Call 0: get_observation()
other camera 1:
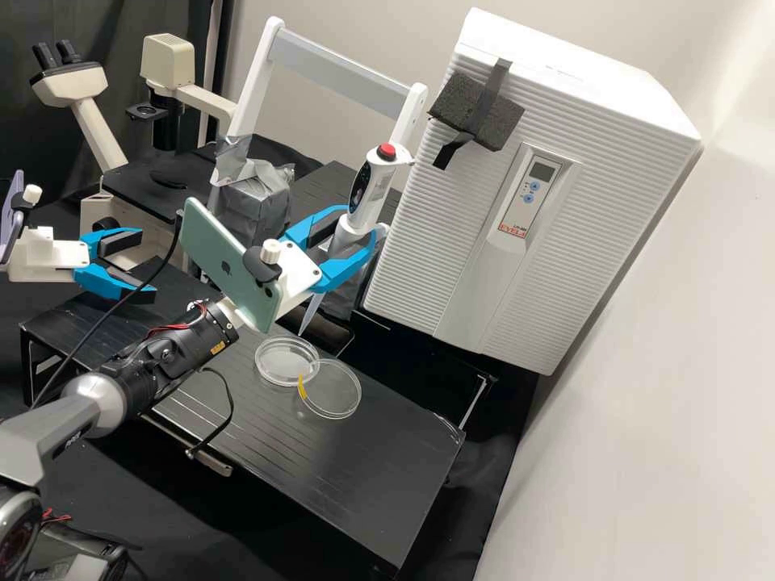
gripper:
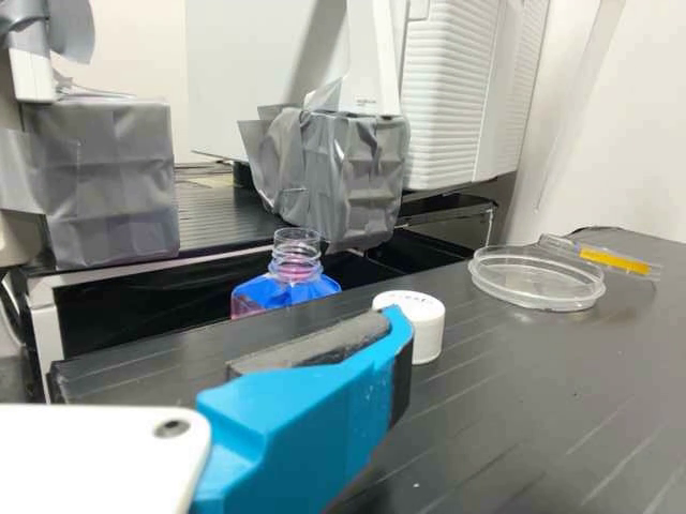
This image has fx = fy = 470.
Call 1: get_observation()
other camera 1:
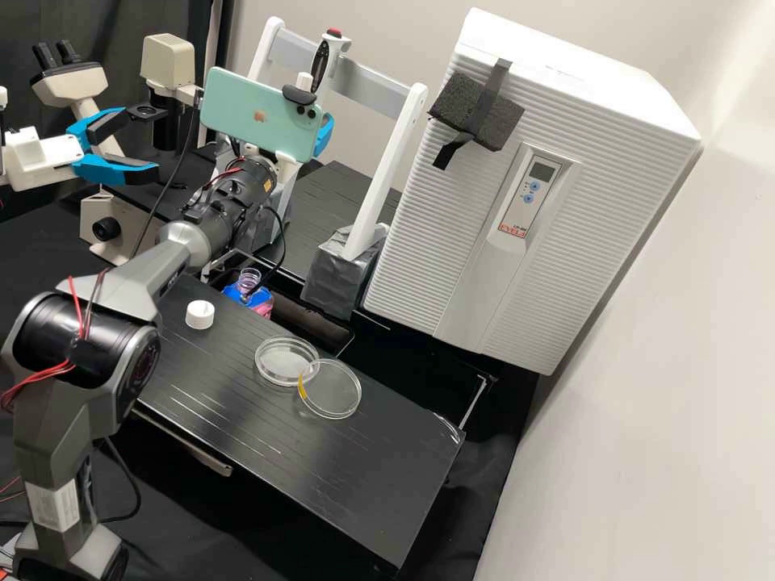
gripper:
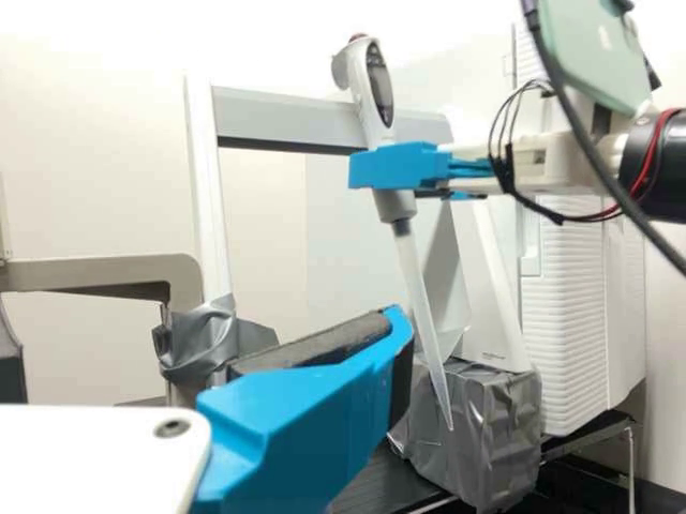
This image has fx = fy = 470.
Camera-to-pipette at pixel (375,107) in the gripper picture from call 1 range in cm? 41.9cm
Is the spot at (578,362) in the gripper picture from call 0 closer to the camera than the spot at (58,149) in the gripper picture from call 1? yes
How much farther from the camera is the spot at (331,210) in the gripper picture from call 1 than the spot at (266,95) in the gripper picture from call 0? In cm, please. 12.1cm
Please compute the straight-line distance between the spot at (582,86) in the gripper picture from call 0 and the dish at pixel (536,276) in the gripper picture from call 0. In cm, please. 41.6cm
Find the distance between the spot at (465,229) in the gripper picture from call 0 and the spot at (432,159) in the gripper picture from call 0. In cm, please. 27.7cm
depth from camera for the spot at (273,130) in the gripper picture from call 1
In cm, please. 41.1cm
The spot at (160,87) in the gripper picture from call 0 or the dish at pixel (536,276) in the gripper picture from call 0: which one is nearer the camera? the dish at pixel (536,276) in the gripper picture from call 0
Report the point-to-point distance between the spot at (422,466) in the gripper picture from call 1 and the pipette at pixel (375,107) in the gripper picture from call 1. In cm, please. 35.3cm
